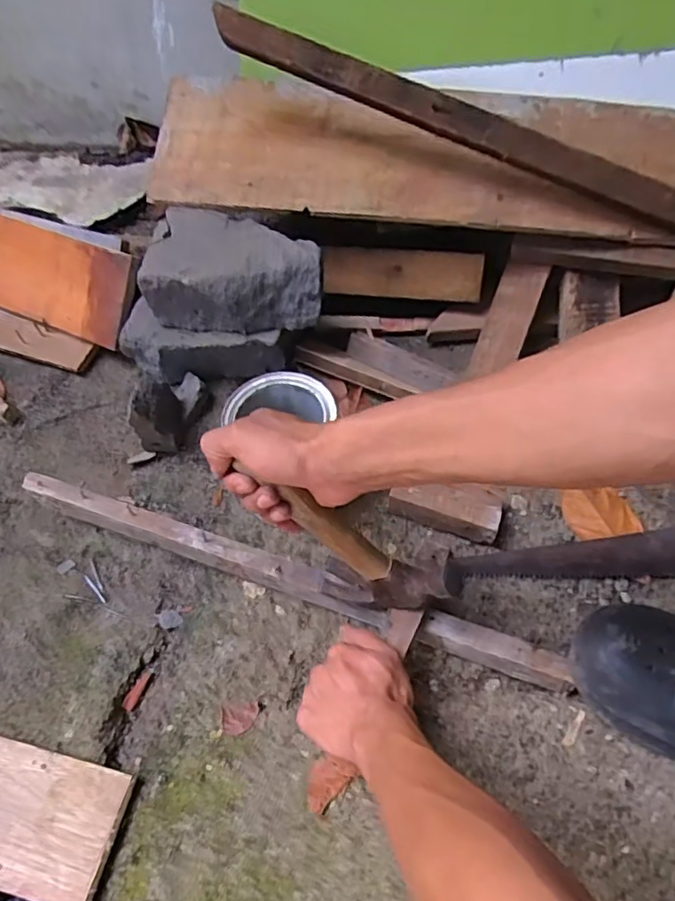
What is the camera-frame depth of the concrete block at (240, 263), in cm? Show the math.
Opposite edges: (138, 270), (321, 282)
Real size across the view ≈ 21.0 cm
Apparent size = √((321 − 138)² + (282 − 270)²) = 183 px
Focal length ≈ 590 px
Distance from the camera = focal length × real size / apparent size = 590 × 21.0 / 183 = 67.7 cm
